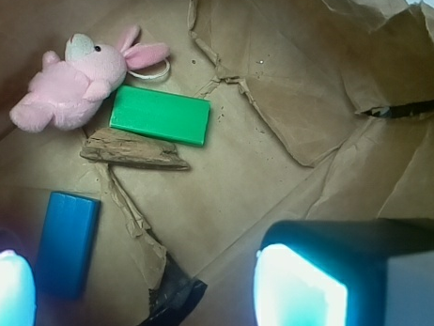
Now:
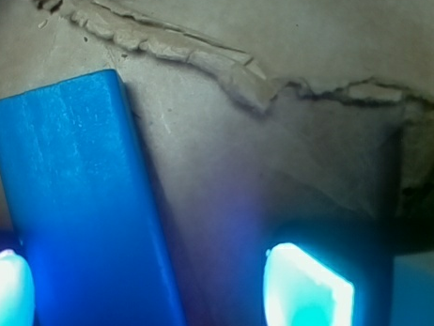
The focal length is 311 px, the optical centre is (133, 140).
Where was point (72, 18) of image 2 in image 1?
[94, 162]
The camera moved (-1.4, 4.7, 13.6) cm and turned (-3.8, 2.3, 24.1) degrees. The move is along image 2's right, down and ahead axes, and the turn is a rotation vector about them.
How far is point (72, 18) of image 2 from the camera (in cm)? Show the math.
In image 1: (94, 162)
Lens distortion: small
Without the rotation = (94, 162) rotated by (3.8, -2.3, -24.1) degrees = (90, 159)
Parallax in y = 159 − 18 = 141 px
Pixels from centre = 159 − 140 = 19 px
Depth = (focal length × move down − pixels from centre × move ahead) / parallax = (311 × 4.7 − 19 × 13.6) / 141 = (1461.7 − 258.4) / 141 = 1203.3 / 141 = 8.5 cm
